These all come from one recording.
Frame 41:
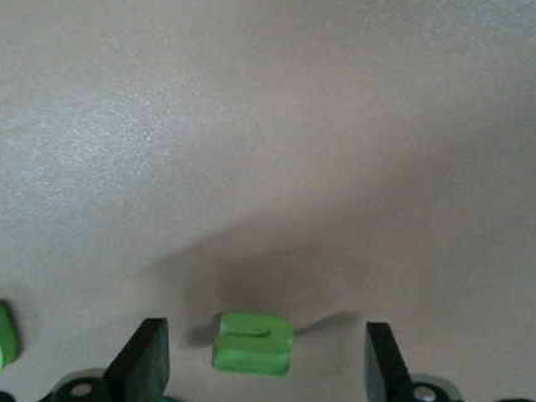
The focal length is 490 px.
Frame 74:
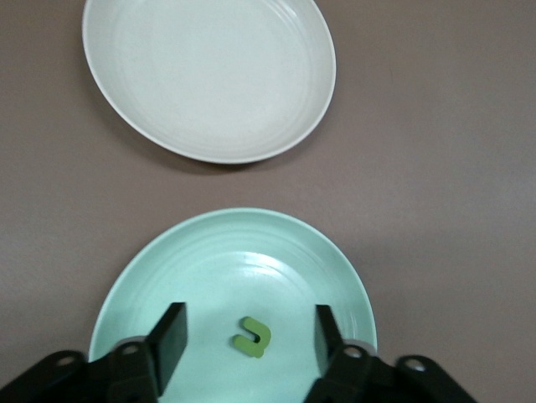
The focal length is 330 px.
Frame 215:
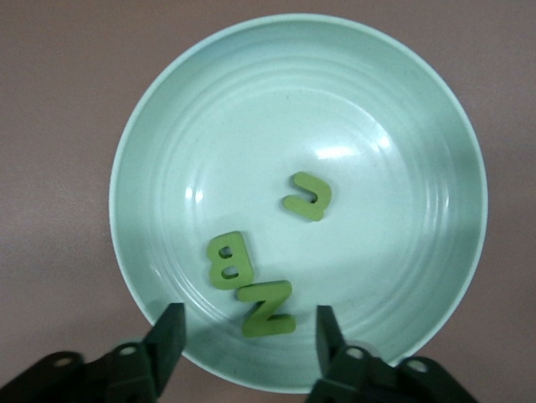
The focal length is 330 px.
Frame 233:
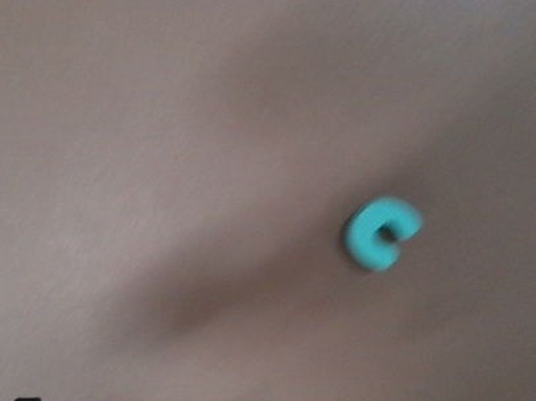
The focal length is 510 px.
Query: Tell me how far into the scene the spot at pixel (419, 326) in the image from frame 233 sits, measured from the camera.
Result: 207 mm
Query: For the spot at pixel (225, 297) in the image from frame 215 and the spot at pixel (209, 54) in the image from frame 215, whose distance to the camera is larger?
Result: the spot at pixel (225, 297) in the image from frame 215
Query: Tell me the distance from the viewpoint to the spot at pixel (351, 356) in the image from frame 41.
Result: 172 mm
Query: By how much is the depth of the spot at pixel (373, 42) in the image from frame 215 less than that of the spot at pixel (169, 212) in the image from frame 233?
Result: 35 mm
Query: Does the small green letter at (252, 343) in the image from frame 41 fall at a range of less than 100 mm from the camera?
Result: no
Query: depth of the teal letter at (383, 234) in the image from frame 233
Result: 203 mm
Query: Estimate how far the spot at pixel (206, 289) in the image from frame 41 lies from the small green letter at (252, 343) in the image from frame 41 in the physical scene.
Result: 26 mm
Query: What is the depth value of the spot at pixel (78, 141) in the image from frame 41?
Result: 159 mm
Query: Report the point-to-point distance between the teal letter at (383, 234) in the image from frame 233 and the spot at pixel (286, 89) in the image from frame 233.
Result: 67 mm
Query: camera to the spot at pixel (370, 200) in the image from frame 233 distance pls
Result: 203 mm
